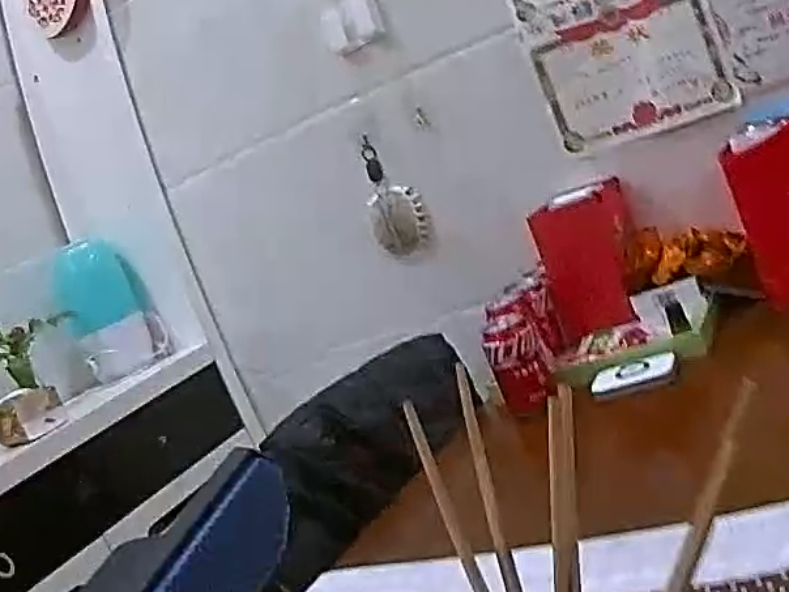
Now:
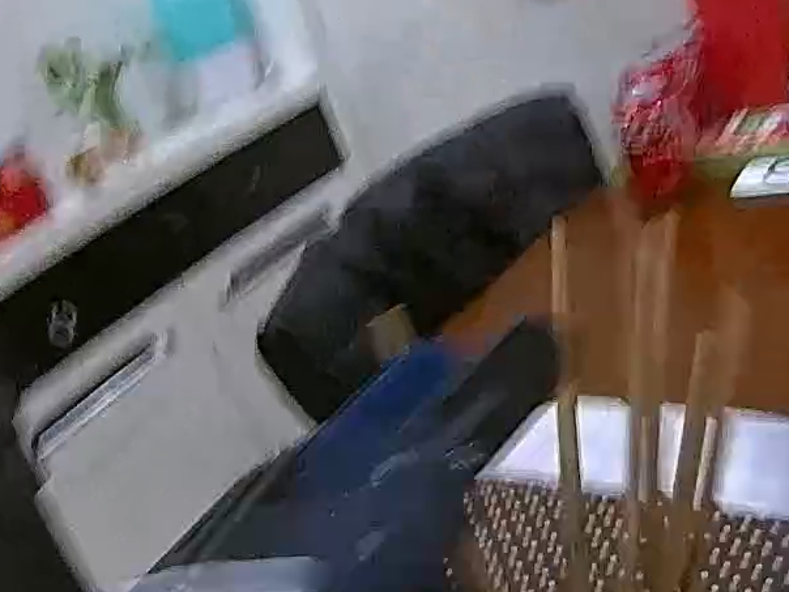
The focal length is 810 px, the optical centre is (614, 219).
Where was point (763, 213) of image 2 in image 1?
[619, 403]
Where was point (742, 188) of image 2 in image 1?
[599, 387]
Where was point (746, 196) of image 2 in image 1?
[603, 392]
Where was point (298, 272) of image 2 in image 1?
hidden
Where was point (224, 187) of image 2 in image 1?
[135, 447]
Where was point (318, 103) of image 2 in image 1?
[215, 364]
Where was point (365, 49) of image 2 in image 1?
[252, 319]
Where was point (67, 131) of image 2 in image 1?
out of view
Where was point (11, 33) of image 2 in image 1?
out of view
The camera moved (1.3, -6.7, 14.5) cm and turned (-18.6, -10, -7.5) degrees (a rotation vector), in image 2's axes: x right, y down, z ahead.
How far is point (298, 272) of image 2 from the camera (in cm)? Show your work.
Same point in image 1: hidden, so can't triangulate
Depth ≈ 71.9 cm
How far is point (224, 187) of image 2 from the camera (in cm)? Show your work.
Same point in image 1: (135, 447)
Lens distortion: too large to triangulate
Depth ≈ 123.0 cm
